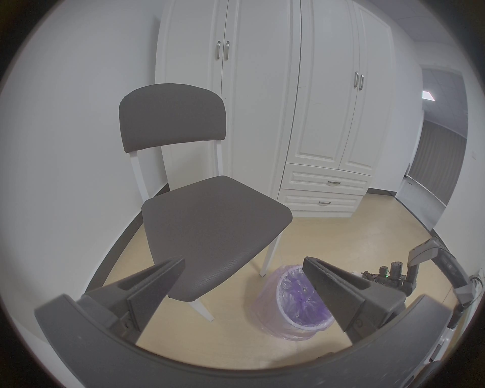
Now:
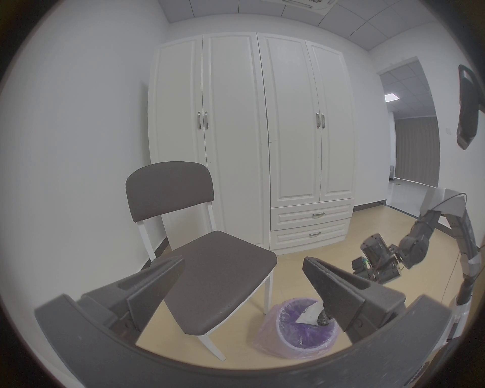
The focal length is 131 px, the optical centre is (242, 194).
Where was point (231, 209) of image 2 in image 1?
[242, 156]
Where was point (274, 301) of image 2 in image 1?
[273, 264]
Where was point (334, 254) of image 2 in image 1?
[339, 228]
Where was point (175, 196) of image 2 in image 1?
[179, 125]
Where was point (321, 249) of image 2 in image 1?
[326, 220]
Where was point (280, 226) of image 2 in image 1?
[291, 185]
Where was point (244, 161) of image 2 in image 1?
[266, 102]
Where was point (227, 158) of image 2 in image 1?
[247, 96]
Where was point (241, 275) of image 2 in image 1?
[250, 228]
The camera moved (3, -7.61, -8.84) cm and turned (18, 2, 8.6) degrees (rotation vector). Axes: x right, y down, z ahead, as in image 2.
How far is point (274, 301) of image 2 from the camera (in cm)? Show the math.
In image 1: (273, 264)
Lens distortion: too large to triangulate
Depth ~ 62.6 cm
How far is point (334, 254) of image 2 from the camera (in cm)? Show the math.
In image 1: (339, 228)
Lens distortion: too large to triangulate
Depth ~ 91.3 cm
